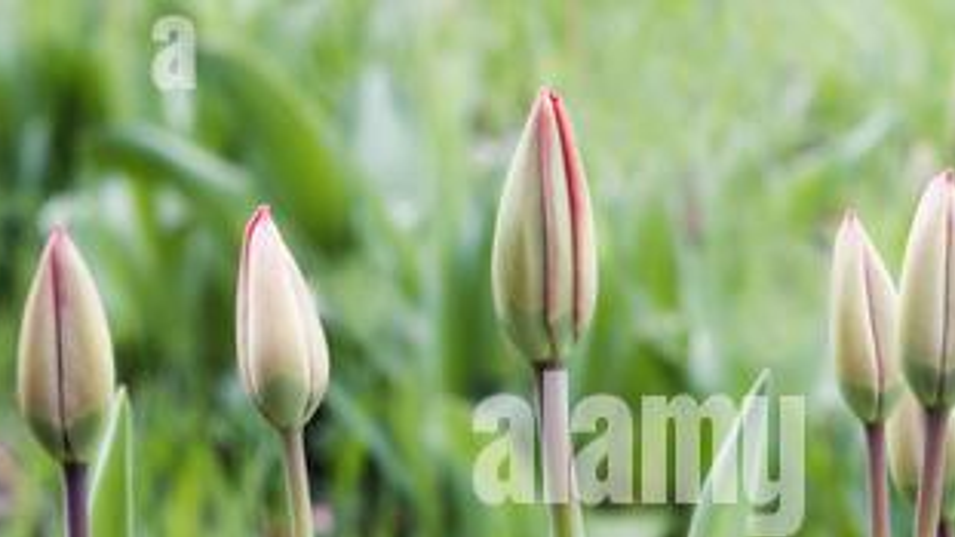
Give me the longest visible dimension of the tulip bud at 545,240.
The maximum extent of the tulip bud at 545,240 is roughly 5.6 cm.

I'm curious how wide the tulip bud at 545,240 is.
The real-world width of the tulip bud at 545,240 is close to 2.0 cm.

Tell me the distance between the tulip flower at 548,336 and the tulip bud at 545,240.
The estimated distance from the tulip bud at 545,240 to the tulip flower at 548,336 is 2.2 cm.

